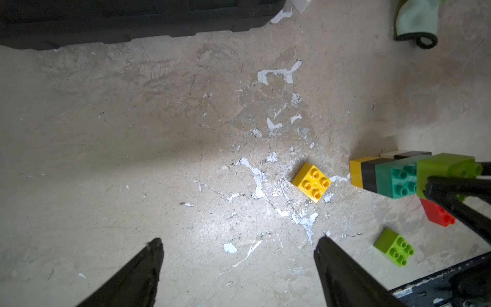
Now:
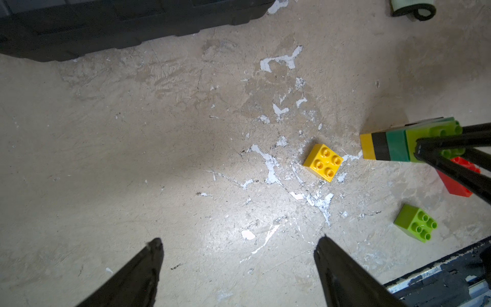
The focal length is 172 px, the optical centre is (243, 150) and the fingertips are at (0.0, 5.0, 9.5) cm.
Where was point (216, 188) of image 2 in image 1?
[201, 199]
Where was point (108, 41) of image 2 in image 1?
[93, 35]
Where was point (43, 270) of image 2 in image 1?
[9, 271]
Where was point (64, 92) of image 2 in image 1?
[41, 84]
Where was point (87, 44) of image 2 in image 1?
[69, 36]
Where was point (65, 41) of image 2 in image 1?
[43, 32]
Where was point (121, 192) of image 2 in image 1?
[100, 196]
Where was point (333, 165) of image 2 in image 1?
[321, 187]
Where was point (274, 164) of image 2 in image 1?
[262, 179]
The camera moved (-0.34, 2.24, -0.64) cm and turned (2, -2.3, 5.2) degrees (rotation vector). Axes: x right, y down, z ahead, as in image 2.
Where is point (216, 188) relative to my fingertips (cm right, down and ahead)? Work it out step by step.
Same point in image 1: (201, 199)
Lens distortion: small
Corrected for the turn = (201, 199) rotated by (-2, 2.3, -5.2) degrees = (213, 208)
Shift in y = 208 - 188 = 20 px
Pixels from centre = 208 - 150 = 58 px
Depth = (focal length * move down - pixels from centre * move ahead) / shift = (172 * 2.24 - 58 * (-0.64)) / 20 = (385.28 - (-37.12)) / 20 = 422.4 / 20 = 21.1 cm
Right of the camera ~ -3.3 cm
Down from the camera ~ 4.3 cm
From the fingertips = (right, down, depth) - fingertips = (-3.3, 4.3, 21.1) - (0.0, 5.0, 9.5) = (-3.3, -0.7, 11.6) cm
Between the fingers? no
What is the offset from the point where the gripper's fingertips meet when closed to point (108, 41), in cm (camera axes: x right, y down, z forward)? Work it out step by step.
Same point in image 1: (93, 35)
Lens distortion: small
Corrected for the turn = (93, 35) rotated by (-2, 2.3, -5.2) degrees = (99, 60)
Shift in y = 60 - 41 = 19 px
Pixels from centre = 60 - 150 = -90 px
Depth = (focal length * move down - pixels from centre * move ahead) / shift = (172 * 2.24 - (-90) * (-0.64)) / 19 = (385.28 - 57.6) / 19 = 327.68 / 19 = 17.2 cm
Right of the camera ~ -13.6 cm
Down from the camera ~ -10.3 cm
From the fingertips = (right, down, depth) - fingertips = (-13.6, -10.3, 17.2) - (0.0, 5.0, 9.5) = (-13.6, -15.3, 7.7) cm
Between the fingers? no
